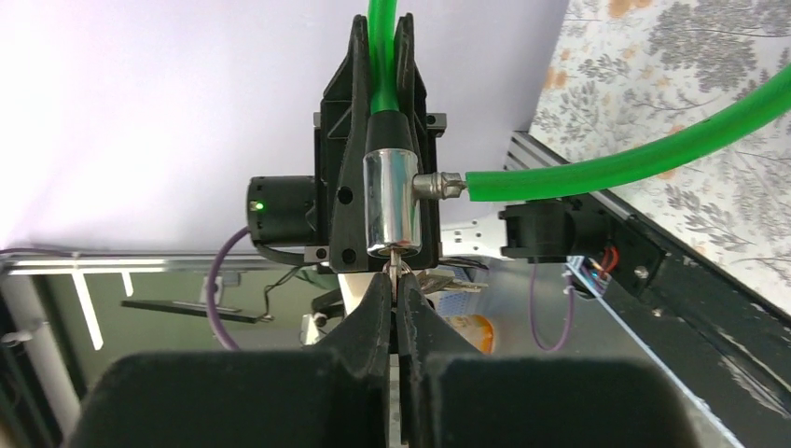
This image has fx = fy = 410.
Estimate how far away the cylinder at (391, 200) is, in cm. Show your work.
Physical size ≈ 3.9 cm
Endpoints: (389, 148), (394, 249)
Size in pixels = √((394 - 389)² + (249 - 148)²) = 101 px
Distance = focal length · physical size / size in pixels = 410 · 3.9 / 101 = 15.8 cm
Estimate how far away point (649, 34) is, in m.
0.49
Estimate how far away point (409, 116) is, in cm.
17.5
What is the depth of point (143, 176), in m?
0.69
